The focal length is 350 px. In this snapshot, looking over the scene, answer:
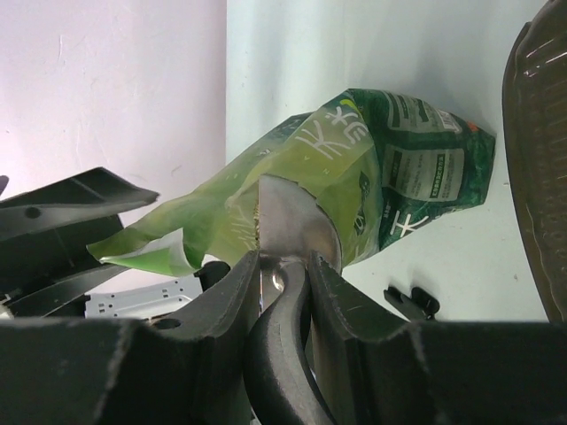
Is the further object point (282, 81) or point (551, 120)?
point (282, 81)

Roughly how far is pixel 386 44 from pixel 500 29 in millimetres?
130

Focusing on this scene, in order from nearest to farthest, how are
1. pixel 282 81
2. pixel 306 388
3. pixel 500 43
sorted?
pixel 306 388 < pixel 500 43 < pixel 282 81

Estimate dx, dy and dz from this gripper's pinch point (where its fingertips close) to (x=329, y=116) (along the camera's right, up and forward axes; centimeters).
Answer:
(3.2, 8.9, 10.4)

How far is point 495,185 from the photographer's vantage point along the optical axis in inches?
11.81

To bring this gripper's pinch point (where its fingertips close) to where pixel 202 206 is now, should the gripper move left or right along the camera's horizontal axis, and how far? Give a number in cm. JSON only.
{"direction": "left", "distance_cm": 5.5}

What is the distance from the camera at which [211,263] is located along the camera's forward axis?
69.7cm

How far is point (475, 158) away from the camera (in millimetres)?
302

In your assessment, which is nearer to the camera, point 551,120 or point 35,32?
point 551,120

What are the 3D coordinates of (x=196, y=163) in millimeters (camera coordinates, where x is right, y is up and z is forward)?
(-242, 136, 917)

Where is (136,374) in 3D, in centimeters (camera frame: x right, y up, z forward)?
(-1.6, -1.7, 3.6)

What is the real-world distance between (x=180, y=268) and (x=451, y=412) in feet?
0.636

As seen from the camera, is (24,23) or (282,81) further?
(24,23)

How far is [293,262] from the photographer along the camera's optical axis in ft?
0.464

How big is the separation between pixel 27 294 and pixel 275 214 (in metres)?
0.223

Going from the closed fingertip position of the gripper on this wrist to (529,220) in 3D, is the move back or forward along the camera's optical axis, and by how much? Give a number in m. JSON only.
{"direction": "forward", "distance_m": 0.066}

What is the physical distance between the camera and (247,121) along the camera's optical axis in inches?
29.84

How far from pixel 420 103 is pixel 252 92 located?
476 millimetres

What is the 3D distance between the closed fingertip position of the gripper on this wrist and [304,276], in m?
0.027

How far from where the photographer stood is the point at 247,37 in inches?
27.58

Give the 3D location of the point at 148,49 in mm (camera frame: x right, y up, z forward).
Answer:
(-310, 369, 765)

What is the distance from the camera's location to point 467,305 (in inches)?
13.36

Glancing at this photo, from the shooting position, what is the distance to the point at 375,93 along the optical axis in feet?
0.921

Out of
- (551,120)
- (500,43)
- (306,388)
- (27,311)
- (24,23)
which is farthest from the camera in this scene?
(24,23)

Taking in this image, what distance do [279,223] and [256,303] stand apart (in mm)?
49

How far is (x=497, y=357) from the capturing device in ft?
0.104
